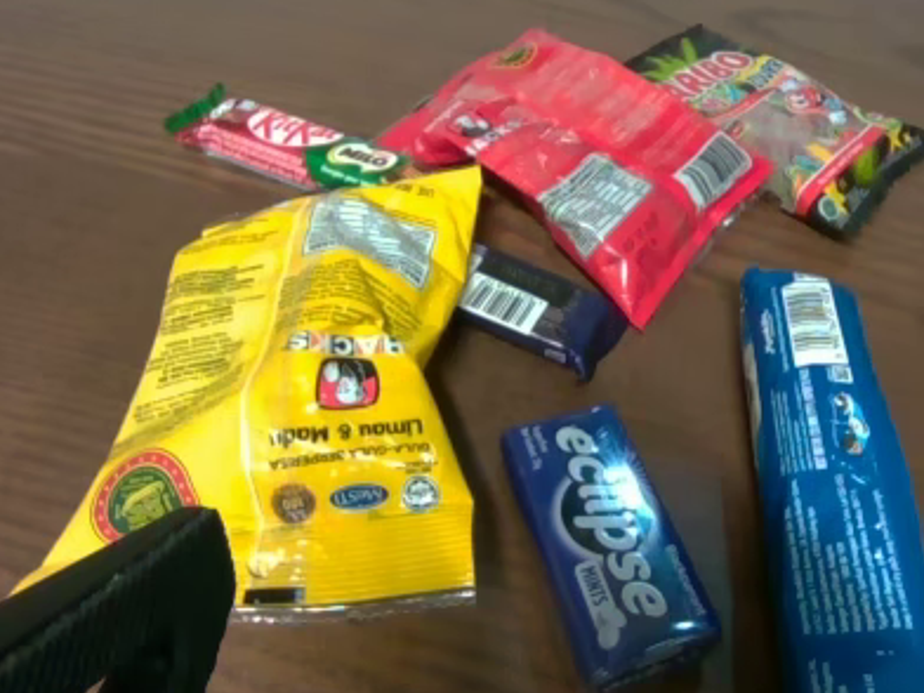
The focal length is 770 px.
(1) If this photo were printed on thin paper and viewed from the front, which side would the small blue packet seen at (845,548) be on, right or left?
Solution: Right.
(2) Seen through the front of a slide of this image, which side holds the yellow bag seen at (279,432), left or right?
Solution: Left.
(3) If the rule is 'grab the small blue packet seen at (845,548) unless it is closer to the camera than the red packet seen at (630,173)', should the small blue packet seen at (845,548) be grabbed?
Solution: No.
